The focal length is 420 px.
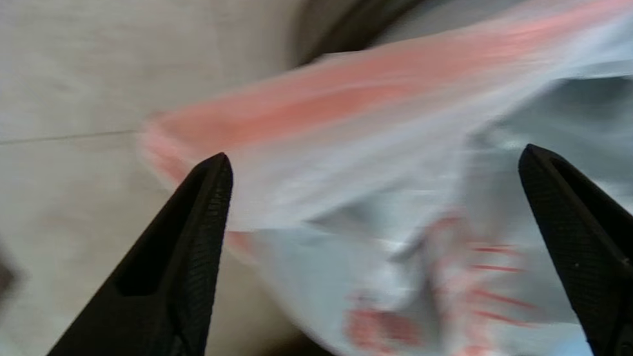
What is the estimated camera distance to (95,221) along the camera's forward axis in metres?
0.512

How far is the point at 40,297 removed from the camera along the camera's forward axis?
1.844ft

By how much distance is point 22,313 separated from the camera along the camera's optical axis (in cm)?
57.1

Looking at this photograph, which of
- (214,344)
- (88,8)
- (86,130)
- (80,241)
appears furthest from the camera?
(214,344)

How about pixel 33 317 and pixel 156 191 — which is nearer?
pixel 156 191

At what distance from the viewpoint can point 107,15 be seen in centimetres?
39.6

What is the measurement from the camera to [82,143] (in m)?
0.459

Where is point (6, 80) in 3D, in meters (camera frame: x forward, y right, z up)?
(0.420, -0.297, 0.093)

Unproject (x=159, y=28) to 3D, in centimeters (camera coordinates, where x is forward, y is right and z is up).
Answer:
(40.4, -14.7, 14.1)

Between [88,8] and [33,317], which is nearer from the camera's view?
[88,8]

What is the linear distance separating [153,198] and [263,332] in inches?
11.12

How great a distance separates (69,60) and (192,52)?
0.115m

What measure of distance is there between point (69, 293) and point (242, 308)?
224mm

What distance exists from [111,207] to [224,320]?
237 mm

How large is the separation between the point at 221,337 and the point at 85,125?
1.201ft

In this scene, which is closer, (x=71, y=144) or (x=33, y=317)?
(x=71, y=144)

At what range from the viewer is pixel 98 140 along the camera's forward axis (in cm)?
45.8

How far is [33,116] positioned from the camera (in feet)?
1.445

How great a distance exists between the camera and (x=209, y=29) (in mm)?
408

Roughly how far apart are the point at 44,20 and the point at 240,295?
0.395m

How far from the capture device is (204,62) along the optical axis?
423 millimetres

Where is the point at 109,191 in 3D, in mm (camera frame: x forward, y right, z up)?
(492, -236, -16)

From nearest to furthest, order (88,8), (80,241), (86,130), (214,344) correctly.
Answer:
1. (88,8)
2. (86,130)
3. (80,241)
4. (214,344)
